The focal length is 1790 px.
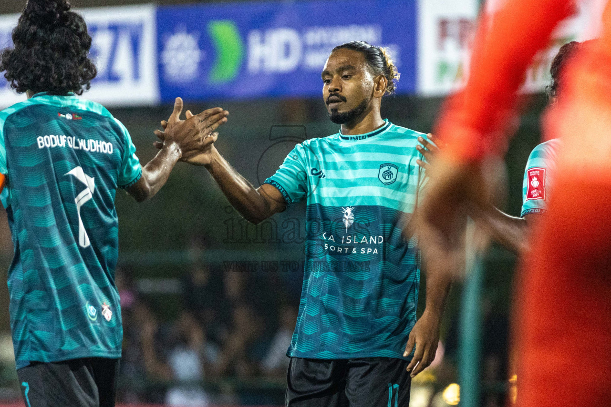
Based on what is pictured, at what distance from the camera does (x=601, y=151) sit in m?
2.61

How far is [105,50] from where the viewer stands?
49.5 feet

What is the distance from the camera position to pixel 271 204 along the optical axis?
759 centimetres

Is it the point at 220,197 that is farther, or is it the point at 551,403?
the point at 220,197

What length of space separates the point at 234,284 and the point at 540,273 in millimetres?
13008

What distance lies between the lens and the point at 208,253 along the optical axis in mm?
15193

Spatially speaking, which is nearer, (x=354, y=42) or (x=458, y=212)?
(x=458, y=212)

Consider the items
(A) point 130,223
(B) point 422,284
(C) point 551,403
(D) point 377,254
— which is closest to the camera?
(C) point 551,403

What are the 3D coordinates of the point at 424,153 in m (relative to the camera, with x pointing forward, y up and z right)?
(6.91, 0.19, 0.46)

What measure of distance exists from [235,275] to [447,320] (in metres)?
2.08

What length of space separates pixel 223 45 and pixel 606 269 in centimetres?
1240

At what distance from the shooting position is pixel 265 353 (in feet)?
49.1

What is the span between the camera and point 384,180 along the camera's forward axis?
7.40 metres

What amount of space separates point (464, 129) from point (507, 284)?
12.2m

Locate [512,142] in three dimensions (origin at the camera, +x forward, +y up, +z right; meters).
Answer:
(16.13, 0.55, 1.87)

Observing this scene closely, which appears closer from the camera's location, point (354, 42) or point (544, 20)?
point (544, 20)

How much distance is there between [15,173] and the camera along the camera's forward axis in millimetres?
6479

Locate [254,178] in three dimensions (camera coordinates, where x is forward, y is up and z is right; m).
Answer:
(15.77, 0.22, -0.45)

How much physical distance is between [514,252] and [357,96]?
3.16ft

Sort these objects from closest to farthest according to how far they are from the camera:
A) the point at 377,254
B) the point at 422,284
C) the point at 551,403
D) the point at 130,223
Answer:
the point at 551,403
the point at 377,254
the point at 422,284
the point at 130,223

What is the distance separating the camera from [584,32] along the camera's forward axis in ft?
41.5

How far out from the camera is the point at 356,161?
7497mm

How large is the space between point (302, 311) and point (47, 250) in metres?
1.36
